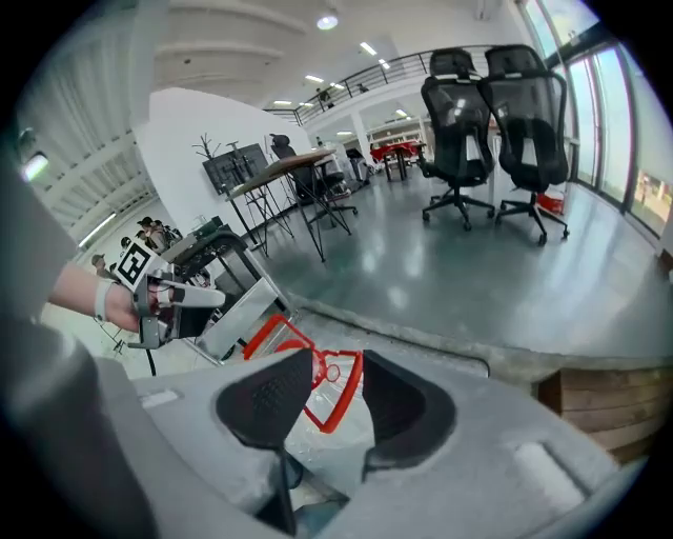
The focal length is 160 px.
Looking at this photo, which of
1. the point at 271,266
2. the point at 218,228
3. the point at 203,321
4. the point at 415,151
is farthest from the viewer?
the point at 415,151

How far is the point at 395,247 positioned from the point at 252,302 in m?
0.973

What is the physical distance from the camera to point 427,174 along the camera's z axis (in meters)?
1.070

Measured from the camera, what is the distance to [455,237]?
3.154ft

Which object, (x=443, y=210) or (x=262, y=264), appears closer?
(x=443, y=210)

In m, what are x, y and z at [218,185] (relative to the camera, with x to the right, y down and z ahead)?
(-2.182, -1.585, 2.268)

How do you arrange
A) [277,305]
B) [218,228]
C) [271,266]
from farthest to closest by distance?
[271,266] → [277,305] → [218,228]

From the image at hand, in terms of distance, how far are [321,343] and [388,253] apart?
2.394 feet

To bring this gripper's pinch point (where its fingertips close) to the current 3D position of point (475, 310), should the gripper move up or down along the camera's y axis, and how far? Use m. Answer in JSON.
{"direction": "down", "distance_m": 0.107}

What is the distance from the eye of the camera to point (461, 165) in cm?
77.5

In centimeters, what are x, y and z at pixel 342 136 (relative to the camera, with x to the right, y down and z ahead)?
(18.8, -610.0, 580.0)

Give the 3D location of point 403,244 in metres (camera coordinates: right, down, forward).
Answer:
(0.472, -0.203, 1.091)

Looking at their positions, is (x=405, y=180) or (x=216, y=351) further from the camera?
(x=405, y=180)

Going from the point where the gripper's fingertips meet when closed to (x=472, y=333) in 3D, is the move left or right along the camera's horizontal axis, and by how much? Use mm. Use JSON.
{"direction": "right", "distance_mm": 530}

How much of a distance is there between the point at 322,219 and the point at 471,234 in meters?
1.840

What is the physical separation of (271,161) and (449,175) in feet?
11.526

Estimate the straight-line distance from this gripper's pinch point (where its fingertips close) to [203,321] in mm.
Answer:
238

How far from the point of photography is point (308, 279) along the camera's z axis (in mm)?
1118

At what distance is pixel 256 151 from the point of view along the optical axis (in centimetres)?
257.0

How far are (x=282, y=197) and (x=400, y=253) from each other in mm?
3470

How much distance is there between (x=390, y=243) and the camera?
1.154m

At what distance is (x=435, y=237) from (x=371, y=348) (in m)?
0.896

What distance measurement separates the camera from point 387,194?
2.363 meters

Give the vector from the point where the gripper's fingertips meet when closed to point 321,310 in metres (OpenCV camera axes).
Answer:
(-0.096, 0.175, 0.844)

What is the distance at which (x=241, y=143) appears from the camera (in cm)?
244.9

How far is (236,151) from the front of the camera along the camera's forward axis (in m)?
2.251

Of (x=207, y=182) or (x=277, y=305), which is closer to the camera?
(x=277, y=305)
